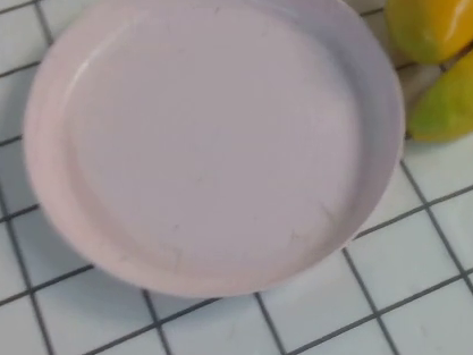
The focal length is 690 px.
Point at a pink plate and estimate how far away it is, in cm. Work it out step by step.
Position in the image: (207, 121)
Opposite edges: (49, 219), (374, 39)
Span in the image = sqrt((374 - 49)^2 + (219 - 39)^2) = 372 px
True span: about 18.2 cm
Distance = focal length * true span / span in the image = 690 * 18.2 / 372 = 33.8 cm
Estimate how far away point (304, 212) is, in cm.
33.2
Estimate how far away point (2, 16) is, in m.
0.367
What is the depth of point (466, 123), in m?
0.335
